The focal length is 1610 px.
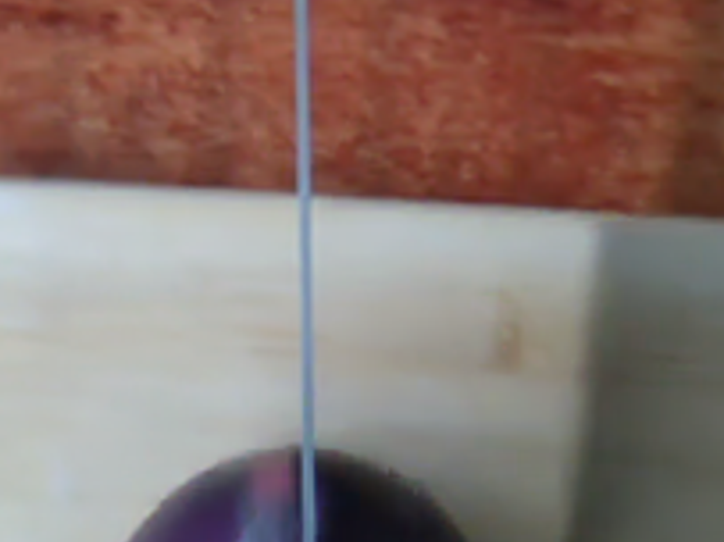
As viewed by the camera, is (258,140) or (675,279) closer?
(675,279)

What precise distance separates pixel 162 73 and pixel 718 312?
150mm

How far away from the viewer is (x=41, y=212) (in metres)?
0.392

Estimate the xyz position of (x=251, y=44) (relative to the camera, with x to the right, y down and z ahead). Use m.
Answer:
(-0.028, -0.057, 0.405)

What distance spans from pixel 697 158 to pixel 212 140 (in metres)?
0.121

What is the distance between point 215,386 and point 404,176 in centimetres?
7.1

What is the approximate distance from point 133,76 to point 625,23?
12.4 cm

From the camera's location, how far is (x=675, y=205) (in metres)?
0.397

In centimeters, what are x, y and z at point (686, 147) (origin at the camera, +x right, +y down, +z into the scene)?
(8.0, -3.0, 39.7)

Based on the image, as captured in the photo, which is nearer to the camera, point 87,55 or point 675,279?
point 675,279

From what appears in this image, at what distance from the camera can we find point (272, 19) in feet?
1.325

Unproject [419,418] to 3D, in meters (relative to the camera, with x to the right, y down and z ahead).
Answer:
(0.014, 0.036, 0.386)

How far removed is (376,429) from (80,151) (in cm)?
10.4

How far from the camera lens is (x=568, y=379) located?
15.07 inches

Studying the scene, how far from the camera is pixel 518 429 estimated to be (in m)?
0.384

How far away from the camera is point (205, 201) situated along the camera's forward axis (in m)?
0.390

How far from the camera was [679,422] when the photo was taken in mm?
381

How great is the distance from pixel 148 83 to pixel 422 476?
12.0 centimetres

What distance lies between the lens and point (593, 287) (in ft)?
1.254

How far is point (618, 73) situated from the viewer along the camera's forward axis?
398 millimetres
